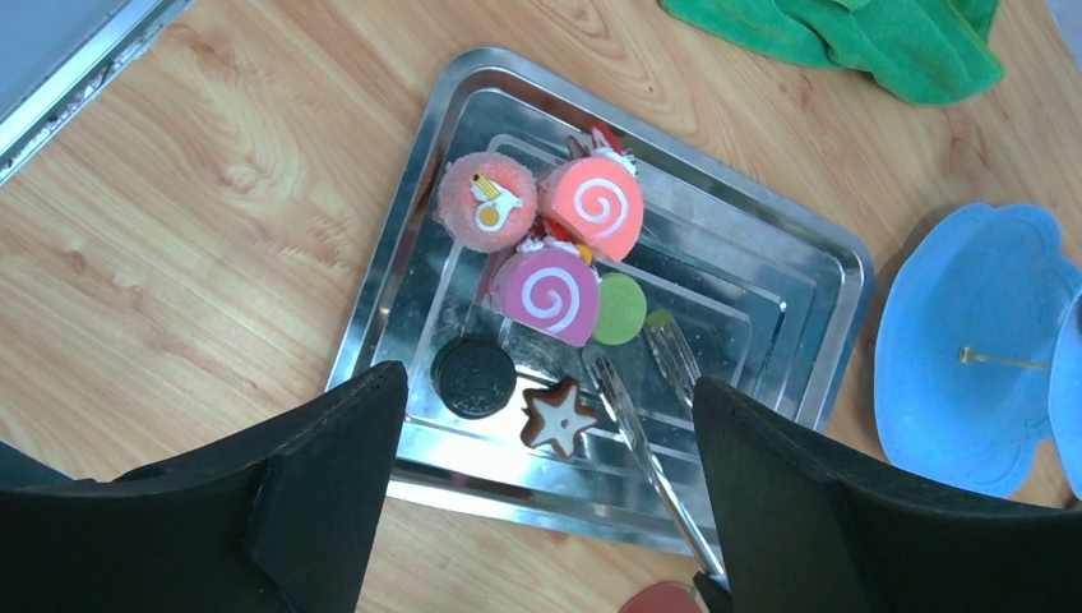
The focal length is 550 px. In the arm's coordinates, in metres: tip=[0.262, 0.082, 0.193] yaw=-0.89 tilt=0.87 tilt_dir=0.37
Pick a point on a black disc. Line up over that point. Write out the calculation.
Black disc: at (475, 364)
Going straight down, the gripper lands at: (443, 325)
Gap right in the picture: about 0.016 m
Gap up in the picture: about -0.022 m
Picture right, in the arm's axes = (cos(yaw), sin(yaw)) = (cos(-0.89), sin(-0.89)) = (0.629, -0.777)
Picture up, in the arm's axes = (-sin(yaw), cos(yaw)) = (0.777, 0.629)
Move = gap right * picture right + gap up * picture up = 0.016 * (0.629, -0.777) + (-0.022) * (0.777, 0.629) = (-0.007, -0.026) m
Goal = tip + move = (0.262, 0.082) + (-0.007, -0.026) = (0.255, 0.056) m
Length of the move = sqrt((-0.007)^2 + (-0.026)^2) = 0.027 m
Already lined up (within 0.02 m)? 0.027 >= 0.02, so no
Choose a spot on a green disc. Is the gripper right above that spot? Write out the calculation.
Green disc: at (622, 318)
Going straight down, the gripper lands at: (443, 325)
Gap right in the picture: about 0.110 m
Gap up in the picture: about 0.004 m
Picture right, in the arm's axes = (cos(yaw), sin(yaw)) = (cos(-0.89), sin(-0.89)) = (0.629, -0.777)
Picture up, in the arm's axes = (-sin(yaw), cos(yaw)) = (0.777, 0.629)
Move = gap right * picture right + gap up * picture up = 0.110 * (0.629, -0.777) + 0.004 * (0.777, 0.629) = (0.072, -0.083) m
Goal = tip + move = (0.262, 0.082) + (0.072, -0.083) = (0.334, -0.001) m
Length of the move = sqrt(0.072^2 + (-0.083)^2) = 0.110 m
Lined up (within 0.02 m)? 0.110 >= 0.02, so no
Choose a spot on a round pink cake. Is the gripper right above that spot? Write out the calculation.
Round pink cake: at (490, 165)
Going straight down, the gripper lands at: (443, 325)
Gap right in the picture: about 0.018 m
Gap up in the picture: about 0.087 m
Picture right, in the arm's axes = (cos(yaw), sin(yaw)) = (cos(-0.89), sin(-0.89)) = (0.629, -0.777)
Picture up, in the arm's axes = (-sin(yaw), cos(yaw)) = (0.777, 0.629)
Move = gap right * picture right + gap up * picture up = 0.018 * (0.629, -0.777) + 0.087 * (0.777, 0.629) = (0.079, 0.041) m
Goal = tip + move = (0.262, 0.082) + (0.079, 0.041) = (0.341, 0.123) m
Length of the move = sqrt(0.079^2 + 0.041^2) = 0.089 m
Lined up (within 0.02 m)? 0.089 >= 0.02, so no
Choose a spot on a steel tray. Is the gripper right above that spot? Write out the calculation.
Steel tray: at (757, 271)
Going straight down, the gripper lands at: (443, 325)
Gap right in the picture: about 0.221 m
Gap up in the picture: about 0.037 m
Picture right, in the arm's axes = (cos(yaw), sin(yaw)) = (cos(-0.89), sin(-0.89)) = (0.629, -0.777)
Picture up, in the arm's axes = (-sin(yaw), cos(yaw)) = (0.777, 0.629)
Move = gap right * picture right + gap up * picture up = 0.221 * (0.629, -0.777) + 0.037 * (0.777, 0.629) = (0.168, -0.148) m
Goal = tip + move = (0.262, 0.082) + (0.168, -0.148) = (0.430, -0.066) m
Length of the move = sqrt(0.168^2 + (-0.148)^2) = 0.224 m
Lined up (within 0.02 m)? 0.224 >= 0.02, so no
